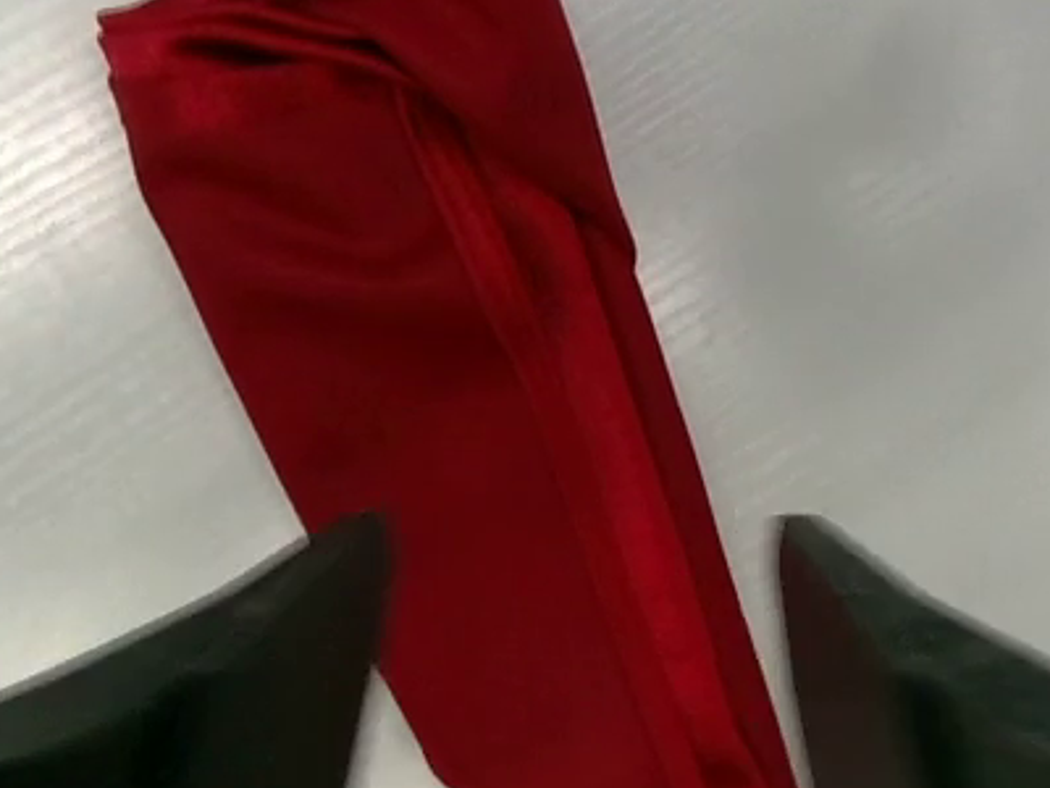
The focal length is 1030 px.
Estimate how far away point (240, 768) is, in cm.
10.9
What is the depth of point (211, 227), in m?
0.189
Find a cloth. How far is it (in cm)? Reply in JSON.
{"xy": [363, 137], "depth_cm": 19.0}
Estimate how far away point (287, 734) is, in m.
0.121
